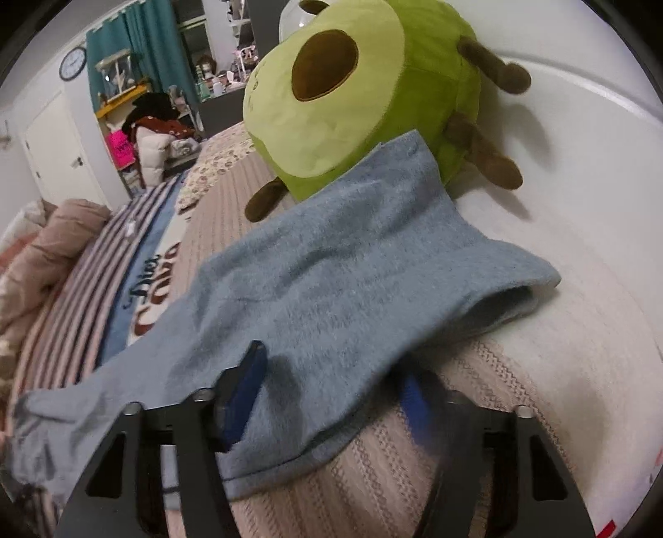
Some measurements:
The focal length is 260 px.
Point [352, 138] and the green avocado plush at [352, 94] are 0.04 m apart.
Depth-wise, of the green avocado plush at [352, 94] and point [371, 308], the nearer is point [371, 308].
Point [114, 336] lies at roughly 0.32 m from the camera.
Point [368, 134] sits 0.18 m from the camera.
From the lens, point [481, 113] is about 0.18 m away.
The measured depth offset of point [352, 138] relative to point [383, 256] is 0.04 m.
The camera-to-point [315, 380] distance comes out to 0.11 m.
